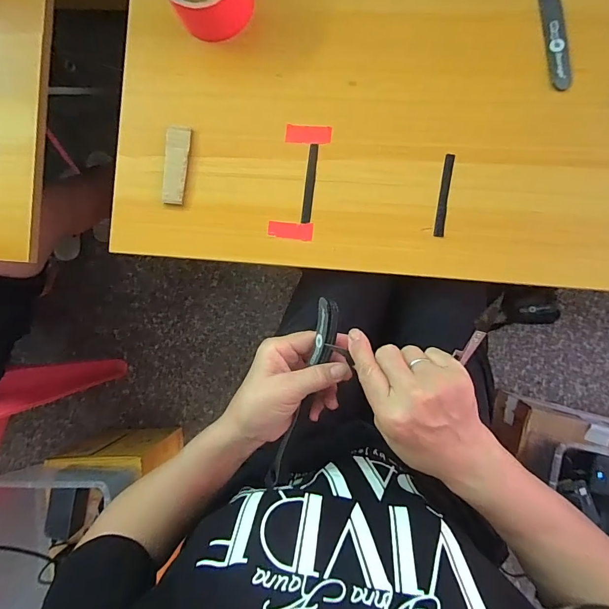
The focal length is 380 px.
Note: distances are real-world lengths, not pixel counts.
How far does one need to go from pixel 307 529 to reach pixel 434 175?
14.16 inches

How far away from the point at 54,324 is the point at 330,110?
41.38 inches

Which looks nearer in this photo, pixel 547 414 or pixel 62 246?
pixel 547 414

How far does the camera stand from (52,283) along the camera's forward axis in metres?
1.067

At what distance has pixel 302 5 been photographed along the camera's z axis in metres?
0.402

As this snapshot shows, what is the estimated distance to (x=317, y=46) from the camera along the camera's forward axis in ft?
1.323

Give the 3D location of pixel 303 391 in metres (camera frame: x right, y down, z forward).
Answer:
(-0.001, 0.076, 0.328)

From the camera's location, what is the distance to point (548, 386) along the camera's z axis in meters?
0.908

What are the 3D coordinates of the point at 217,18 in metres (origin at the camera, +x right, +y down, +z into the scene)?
(-0.095, -0.314, 0.414)

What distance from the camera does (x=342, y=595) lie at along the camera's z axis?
24.7cm

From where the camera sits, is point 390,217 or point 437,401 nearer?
point 437,401

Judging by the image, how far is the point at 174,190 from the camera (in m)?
0.417

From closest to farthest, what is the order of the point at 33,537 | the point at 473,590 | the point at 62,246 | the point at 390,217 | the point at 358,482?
1. the point at 473,590
2. the point at 358,482
3. the point at 390,217
4. the point at 33,537
5. the point at 62,246

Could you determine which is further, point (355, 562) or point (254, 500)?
point (254, 500)

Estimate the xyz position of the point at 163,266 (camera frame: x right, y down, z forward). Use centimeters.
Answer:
(-38.3, -10.4, 102.6)

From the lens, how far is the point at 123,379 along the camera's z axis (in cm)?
103.2

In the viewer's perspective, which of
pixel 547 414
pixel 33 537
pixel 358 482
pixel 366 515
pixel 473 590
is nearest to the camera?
pixel 473 590

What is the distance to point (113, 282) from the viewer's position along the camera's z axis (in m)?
1.051

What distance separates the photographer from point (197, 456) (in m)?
0.342

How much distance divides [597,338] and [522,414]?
0.302 metres

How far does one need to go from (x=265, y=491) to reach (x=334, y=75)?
420 mm

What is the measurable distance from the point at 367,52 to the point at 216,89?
16.8 centimetres

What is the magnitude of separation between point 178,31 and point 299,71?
0.145m
